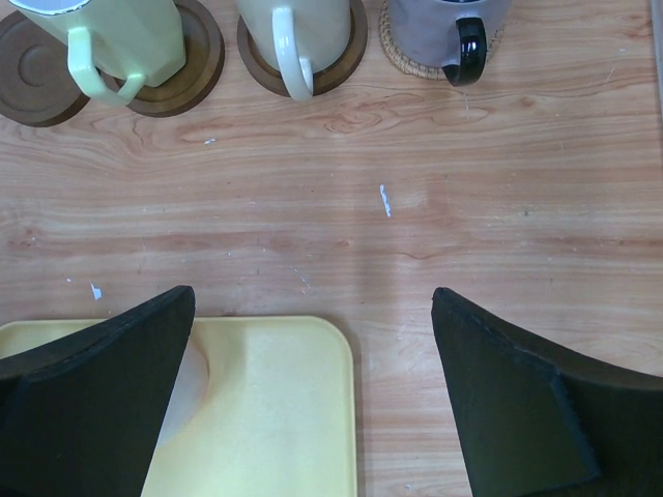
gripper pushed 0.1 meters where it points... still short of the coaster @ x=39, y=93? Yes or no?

Yes

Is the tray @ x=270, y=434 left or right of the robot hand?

Left

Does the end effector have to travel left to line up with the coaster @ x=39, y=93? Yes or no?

Yes

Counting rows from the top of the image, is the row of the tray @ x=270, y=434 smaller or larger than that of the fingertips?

Larger

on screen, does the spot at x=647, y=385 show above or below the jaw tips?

Below

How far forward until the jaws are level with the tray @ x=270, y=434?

0.3 inches

